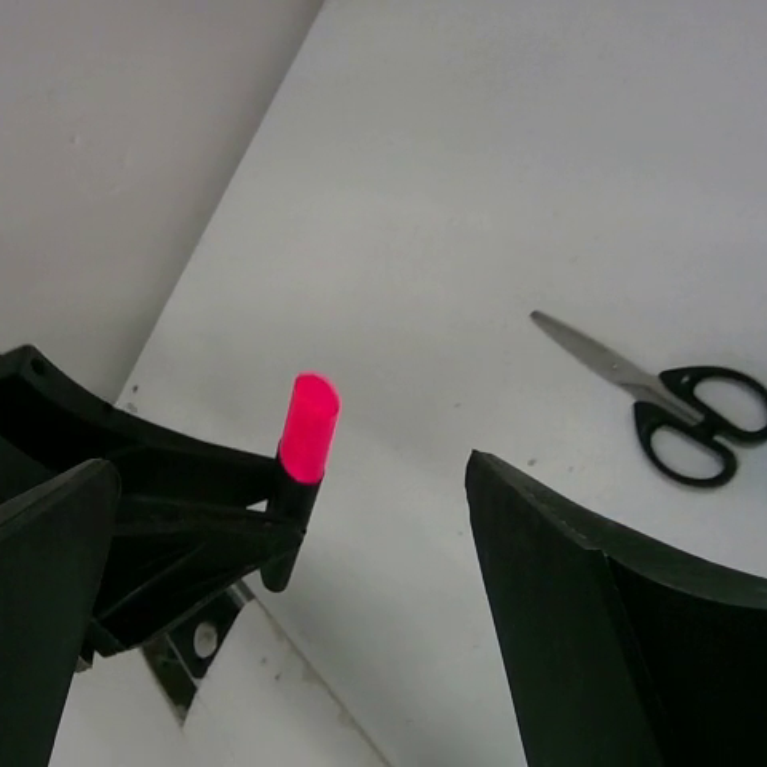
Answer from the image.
Seen from the camera, of the black-handled scissors located at (667, 398) and the pink cap located at (315, 403) the further one is the black-handled scissors.
To fit around the pink cap located at (315, 403), the fingers should spread 17 mm.
A ruler laid along the pink cap located at (315, 403) would read about 39 mm.
